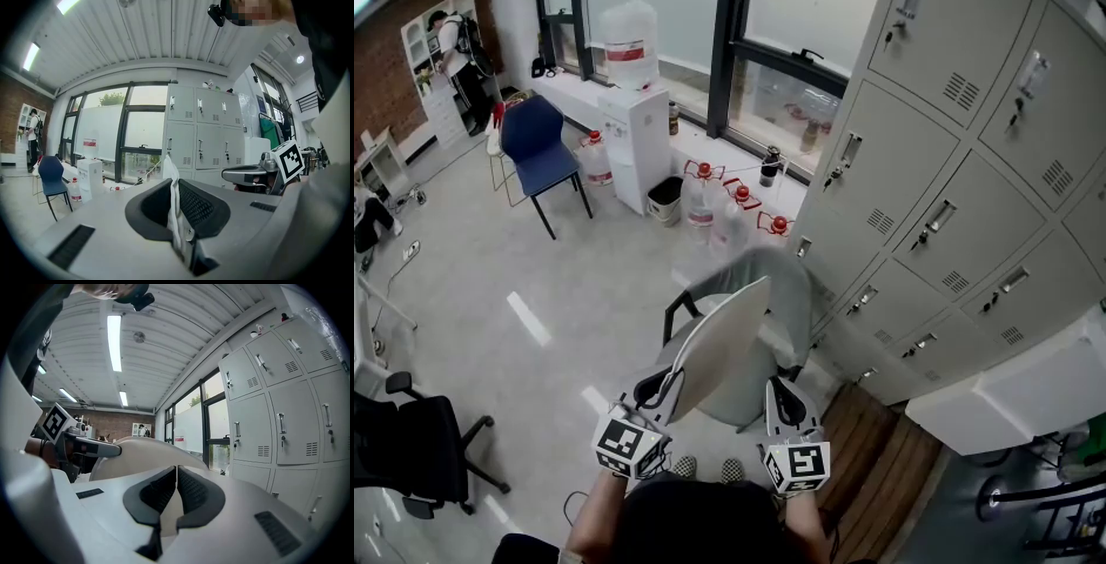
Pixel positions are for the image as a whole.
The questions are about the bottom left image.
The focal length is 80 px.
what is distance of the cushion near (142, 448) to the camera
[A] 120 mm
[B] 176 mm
[B] 176 mm
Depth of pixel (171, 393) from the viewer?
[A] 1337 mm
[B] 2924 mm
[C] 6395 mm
[B] 2924 mm
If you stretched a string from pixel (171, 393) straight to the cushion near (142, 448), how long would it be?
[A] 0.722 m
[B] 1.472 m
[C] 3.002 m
[C] 3.002 m
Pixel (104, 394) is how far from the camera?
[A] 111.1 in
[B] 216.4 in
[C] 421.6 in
[A] 111.1 in
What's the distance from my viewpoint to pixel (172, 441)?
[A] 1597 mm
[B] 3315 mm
[B] 3315 mm
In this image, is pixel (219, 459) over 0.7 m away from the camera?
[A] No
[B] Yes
[B] Yes
